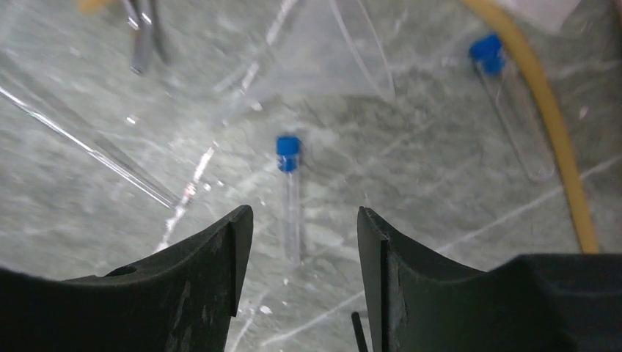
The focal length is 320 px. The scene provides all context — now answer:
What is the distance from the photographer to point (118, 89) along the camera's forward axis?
0.183m

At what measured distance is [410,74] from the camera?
6.64 inches

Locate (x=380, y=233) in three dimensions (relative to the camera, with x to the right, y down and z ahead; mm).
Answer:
(21, 19, 105)

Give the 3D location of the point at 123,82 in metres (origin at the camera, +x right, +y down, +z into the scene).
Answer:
(-0.111, -0.053, 0.182)

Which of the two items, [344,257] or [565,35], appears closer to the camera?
[565,35]

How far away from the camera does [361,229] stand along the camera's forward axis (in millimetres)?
135

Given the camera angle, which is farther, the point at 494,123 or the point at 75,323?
the point at 494,123

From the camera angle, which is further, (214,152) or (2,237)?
(2,237)

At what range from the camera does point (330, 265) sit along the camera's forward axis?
0.208m

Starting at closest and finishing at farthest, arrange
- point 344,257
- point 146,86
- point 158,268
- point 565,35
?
point 158,268, point 565,35, point 146,86, point 344,257

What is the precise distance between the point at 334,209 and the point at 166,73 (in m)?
0.125

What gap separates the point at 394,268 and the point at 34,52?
227mm

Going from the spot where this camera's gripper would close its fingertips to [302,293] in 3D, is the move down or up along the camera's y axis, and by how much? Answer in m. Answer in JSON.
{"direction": "down", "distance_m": 0.063}

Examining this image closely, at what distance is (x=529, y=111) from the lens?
169mm

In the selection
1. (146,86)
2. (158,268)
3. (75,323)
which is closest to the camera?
(75,323)

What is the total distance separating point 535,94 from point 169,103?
0.201 metres

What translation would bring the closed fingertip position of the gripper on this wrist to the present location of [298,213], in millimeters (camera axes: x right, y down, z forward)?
(-5, 6, 50)

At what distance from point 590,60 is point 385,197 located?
12.5cm

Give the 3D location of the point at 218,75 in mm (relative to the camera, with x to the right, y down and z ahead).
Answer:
(-55, -55, 177)

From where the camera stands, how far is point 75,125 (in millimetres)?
192

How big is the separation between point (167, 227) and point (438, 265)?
18.5 cm

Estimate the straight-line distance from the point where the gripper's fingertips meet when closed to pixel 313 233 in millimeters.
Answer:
56

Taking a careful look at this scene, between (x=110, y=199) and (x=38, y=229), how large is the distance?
0.063m

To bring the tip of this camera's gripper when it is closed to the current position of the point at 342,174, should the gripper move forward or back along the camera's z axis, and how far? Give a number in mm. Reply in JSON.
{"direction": "forward", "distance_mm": 40}

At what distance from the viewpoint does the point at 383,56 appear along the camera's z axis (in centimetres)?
16.7

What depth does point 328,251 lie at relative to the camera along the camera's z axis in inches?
8.09

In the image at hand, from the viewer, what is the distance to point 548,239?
0.627 feet
